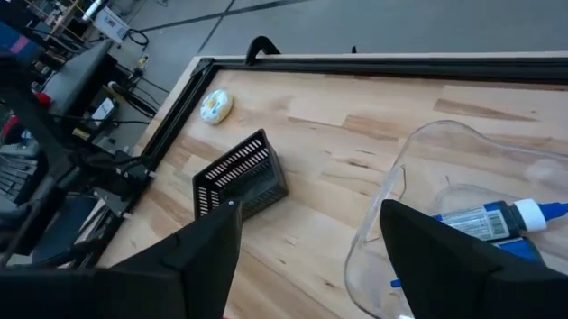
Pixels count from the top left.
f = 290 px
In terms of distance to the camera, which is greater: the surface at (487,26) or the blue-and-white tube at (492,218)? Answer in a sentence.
Of the surface at (487,26) and the blue-and-white tube at (492,218), the more remote from the camera is the surface at (487,26).
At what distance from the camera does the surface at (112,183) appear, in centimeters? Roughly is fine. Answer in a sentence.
Relative to the camera, the surface at (112,183) sits at a depth of 65 centimeters.
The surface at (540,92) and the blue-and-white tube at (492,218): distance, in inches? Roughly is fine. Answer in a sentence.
The distance from the surface at (540,92) to the blue-and-white tube at (492,218) is 7 inches.
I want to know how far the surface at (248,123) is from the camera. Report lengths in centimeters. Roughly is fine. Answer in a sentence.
From the lens, the surface at (248,123) is about 59 centimeters away.
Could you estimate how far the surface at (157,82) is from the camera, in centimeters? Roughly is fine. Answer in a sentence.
The distance between the lens and the surface at (157,82) is 342 centimeters.
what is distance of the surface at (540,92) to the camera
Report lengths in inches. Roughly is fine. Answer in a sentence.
Along the camera's viewing axis, the surface at (540,92) is 13 inches out.
